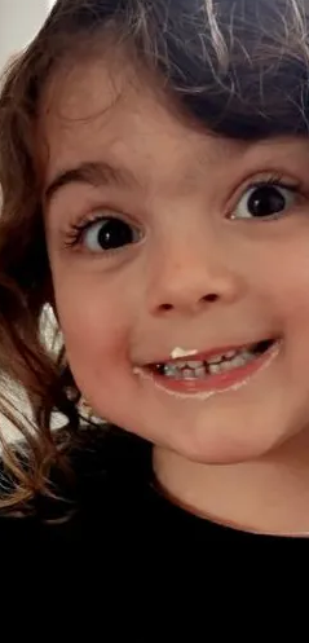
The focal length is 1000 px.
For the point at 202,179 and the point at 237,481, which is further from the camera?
the point at 237,481

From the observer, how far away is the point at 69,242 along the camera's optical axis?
0.42m

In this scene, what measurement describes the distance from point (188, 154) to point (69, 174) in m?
0.06

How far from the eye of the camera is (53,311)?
0.49m

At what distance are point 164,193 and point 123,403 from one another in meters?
0.09

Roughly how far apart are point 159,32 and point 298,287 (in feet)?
0.36

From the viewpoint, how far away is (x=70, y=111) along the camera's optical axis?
40cm

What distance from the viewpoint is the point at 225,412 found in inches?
15.1

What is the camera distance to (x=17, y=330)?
1.65 feet

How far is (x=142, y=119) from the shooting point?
38cm

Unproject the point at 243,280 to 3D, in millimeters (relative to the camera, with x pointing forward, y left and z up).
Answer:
(370, -33, 15)

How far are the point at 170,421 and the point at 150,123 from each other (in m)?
0.12

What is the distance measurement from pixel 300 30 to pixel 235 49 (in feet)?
0.09

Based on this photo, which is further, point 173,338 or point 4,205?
point 4,205

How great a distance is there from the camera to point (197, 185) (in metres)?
0.37

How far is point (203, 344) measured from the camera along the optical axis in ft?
1.25

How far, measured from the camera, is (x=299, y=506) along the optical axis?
441 mm

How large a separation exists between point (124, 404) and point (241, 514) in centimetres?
8

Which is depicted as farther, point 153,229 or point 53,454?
point 53,454

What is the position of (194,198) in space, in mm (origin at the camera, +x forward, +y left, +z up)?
(373, -15, 46)

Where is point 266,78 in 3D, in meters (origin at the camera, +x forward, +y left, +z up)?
(0.37, -0.04, 0.09)
